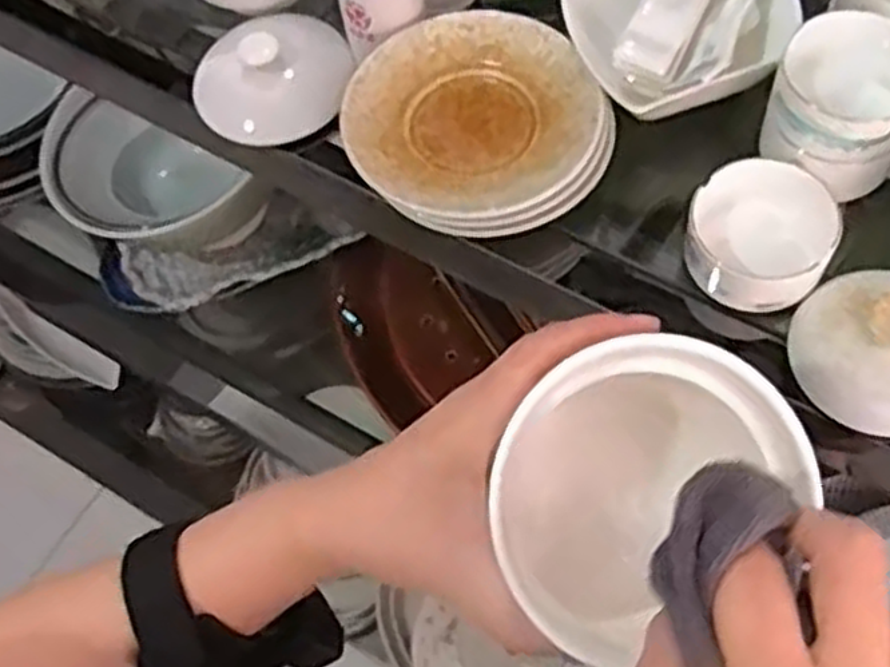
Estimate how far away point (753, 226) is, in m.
0.478
